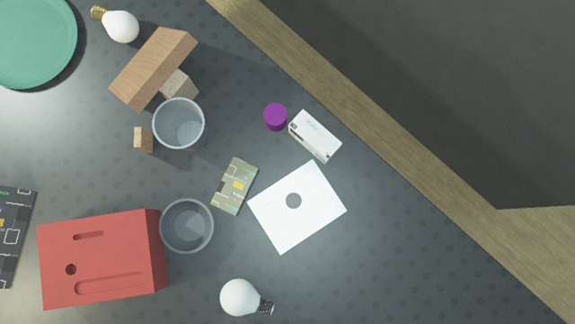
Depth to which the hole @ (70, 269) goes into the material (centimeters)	2.2
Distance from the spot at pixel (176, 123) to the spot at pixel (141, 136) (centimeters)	6.7
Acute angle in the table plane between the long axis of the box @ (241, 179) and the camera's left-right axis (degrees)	65
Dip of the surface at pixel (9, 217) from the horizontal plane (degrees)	48
